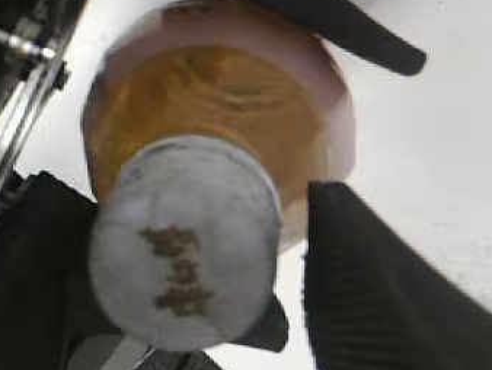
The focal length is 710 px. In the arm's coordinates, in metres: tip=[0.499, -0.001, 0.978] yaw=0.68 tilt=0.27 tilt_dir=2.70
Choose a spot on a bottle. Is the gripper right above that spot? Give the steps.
Bottle: pixel (217, 109)
Spot straight below the gripper: (187, 241)
Error right in the image ≈ 0.003 m
Error up in the image ≈ 0.018 m
Image right, in the arm's axes = (cos(yaw), sin(yaw)) = (cos(0.68), sin(0.68)) = (0.778, 0.629)
Image up, in the arm's axes = (-sin(yaw), cos(yaw)) = (-0.629, 0.778)
Move = error right × image right + error up × image up = 0.003 × (0.778, 0.629) + 0.018 × (-0.629, 0.778) = (-0.009, 0.016) m
New position = tip + move = (0.499, -0.001) + (-0.009, 0.016) = (0.490, 0.015) m
Distance to move = √((-0.009)² + 0.016²) = 0.018 m
Lined up (within 0.02 m)? 0.018 < 0.02, so yes
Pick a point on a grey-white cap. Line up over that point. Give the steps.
Grey-white cap: pixel (188, 220)
Spot straight below the gripper: (187, 241)
Error right in the image ≈ 0.001 m
Error up in the image ≈ 0.009 m
Image right, in the arm's axes = (cos(yaw), sin(yaw)) = (cos(0.68), sin(0.68)) = (0.778, 0.629)
Image up, in the arm's axes = (-sin(yaw), cos(yaw)) = (-0.629, 0.778)
Move = error right × image right + error up × image up = 0.001 × (0.778, 0.629) + 0.009 × (-0.629, 0.778) = (-0.005, 0.008) m
New position = tip + move = (0.499, -0.001) + (-0.005, 0.008) = (0.494, 0.007) m
Distance to move = √((-0.005)² + 0.008²) = 0.009 m
Lined up before moving (within 0.02 m)? 0.009 < 0.02, so yes
